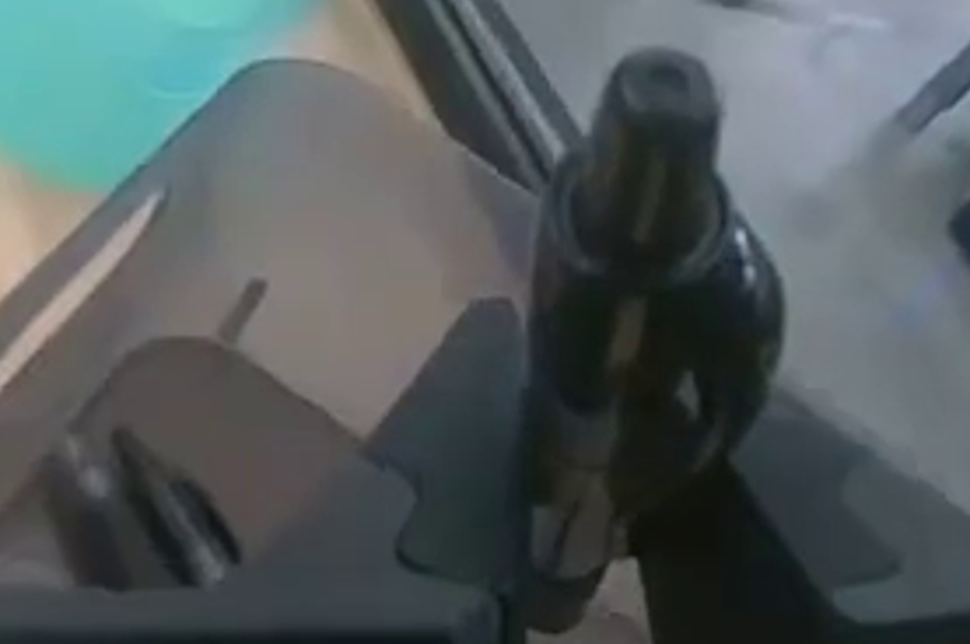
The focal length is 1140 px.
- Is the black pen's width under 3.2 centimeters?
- Yes.
